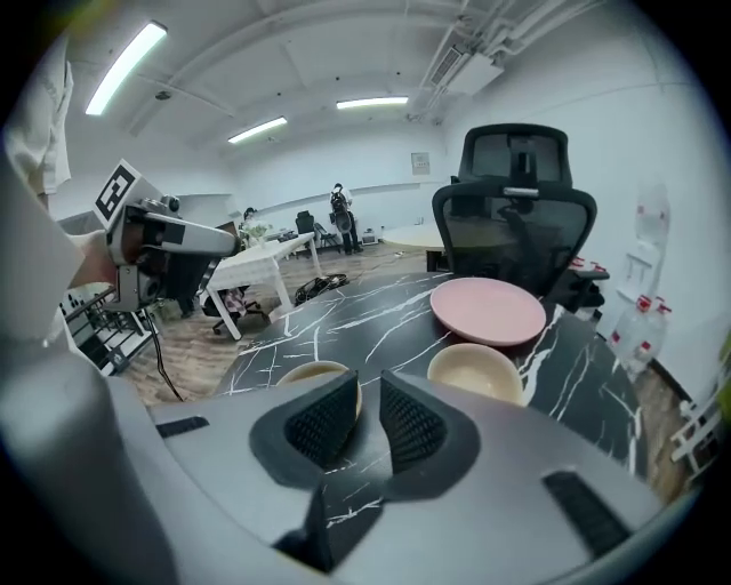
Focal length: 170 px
1. Looking at this photo, is the spot at (441, 281) or the matt pink plate farther from where the picture was taken? Return JSON.
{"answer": "spot at (441, 281)"}
2. What distance is the spot at (260, 398) from the camera at? Measure in centimeters. A rough figure will do. Return JSON.
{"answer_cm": 6}
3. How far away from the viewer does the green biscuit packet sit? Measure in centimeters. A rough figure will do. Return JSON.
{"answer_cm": null}
